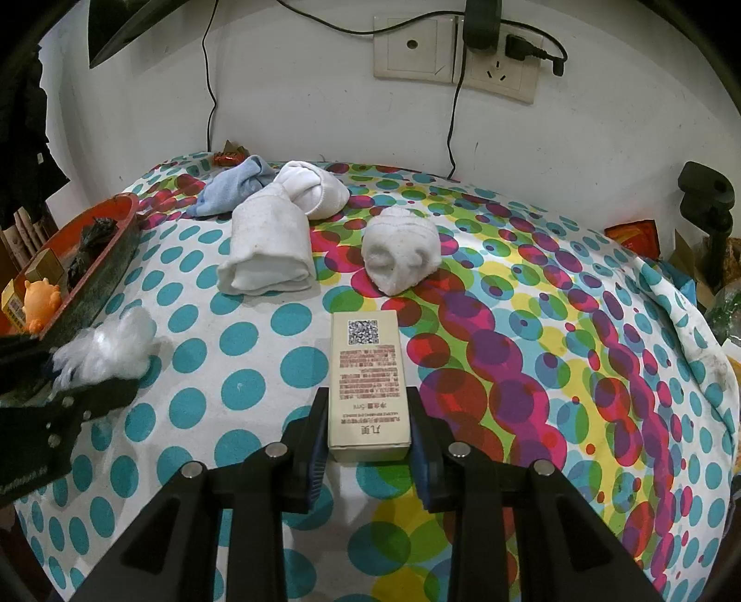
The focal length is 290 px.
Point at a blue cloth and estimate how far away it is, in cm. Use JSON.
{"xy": [237, 182], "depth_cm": 21.6}
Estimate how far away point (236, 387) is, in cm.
13.3
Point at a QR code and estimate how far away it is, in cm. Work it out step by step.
Location: (361, 331)
Endpoints: (348, 332), (378, 331)
Size in the image = √((378 − 348)² + (332 − 331)²) = 30 px
Physical size ≈ 1.3 cm
Distance from the camera = focal length × physical size ÷ size in the image = 290 × 1.3 ÷ 30 = 12.6 cm
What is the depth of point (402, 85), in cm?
22.6
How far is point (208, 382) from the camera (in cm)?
13.4
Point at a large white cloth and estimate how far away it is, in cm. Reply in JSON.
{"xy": [399, 249], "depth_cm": 15.1}
